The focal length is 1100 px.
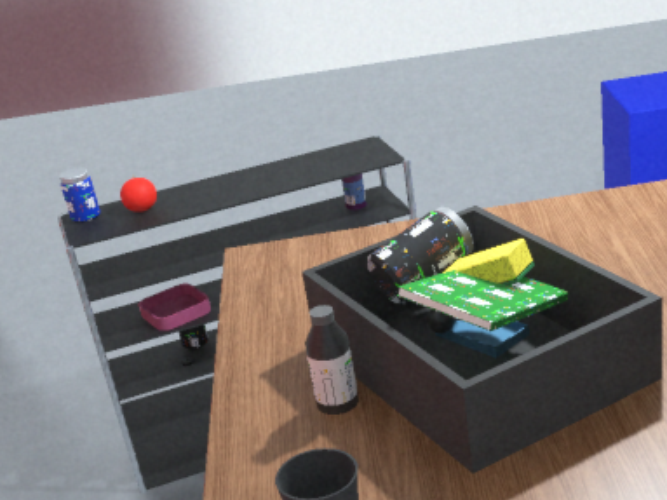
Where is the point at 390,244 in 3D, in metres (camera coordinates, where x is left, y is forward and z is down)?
(-0.081, 1.539, -0.007)

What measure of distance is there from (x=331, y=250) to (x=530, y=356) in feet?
2.20

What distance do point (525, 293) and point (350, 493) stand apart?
41.4cm

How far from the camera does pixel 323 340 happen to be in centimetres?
138.8

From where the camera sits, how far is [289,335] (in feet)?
5.37

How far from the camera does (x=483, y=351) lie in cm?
150.1

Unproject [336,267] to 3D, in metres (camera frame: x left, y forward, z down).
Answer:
(-0.005, 1.561, 0.025)

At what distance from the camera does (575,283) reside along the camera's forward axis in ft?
4.82

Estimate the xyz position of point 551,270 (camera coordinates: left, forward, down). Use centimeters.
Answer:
(-30.3, 151.3, 2.9)

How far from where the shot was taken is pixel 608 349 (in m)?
1.32

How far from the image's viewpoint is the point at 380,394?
4.739ft

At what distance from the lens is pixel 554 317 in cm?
154.5

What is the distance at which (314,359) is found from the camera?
4.592 ft

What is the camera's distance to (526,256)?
147.6cm
